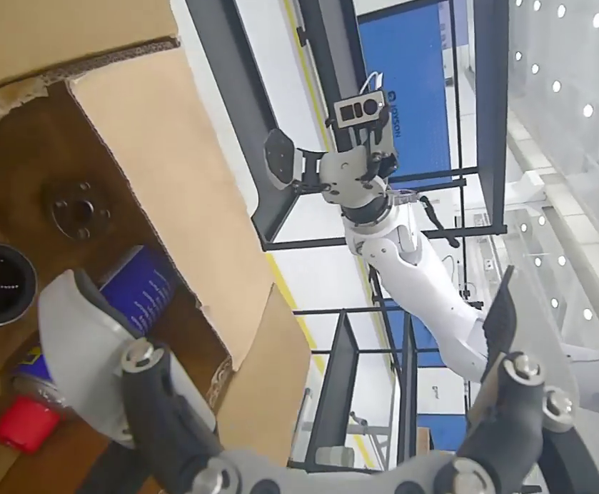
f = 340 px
### Does the gap between the lens and the surface at (x=407, y=102) exceed 5 feet? Answer yes or no.
Yes

### Along the viewing direction, how far away is the surface at (x=304, y=63)? (Unit: feet) Tell me briefly.
That's 9.0 feet.

### For this image, determine the depth of the surface at (x=571, y=285). (Unit: feet) Tell me briefly.
15.3 feet from the camera.

### does the surface at (x=326, y=271) sit closer to the lens than the surface at (x=80, y=350) does
Answer yes or no.
No

### Range to the surface at (x=488, y=158)? (Unit: feet) Tell me briefly.
Roughly 2.6 feet.

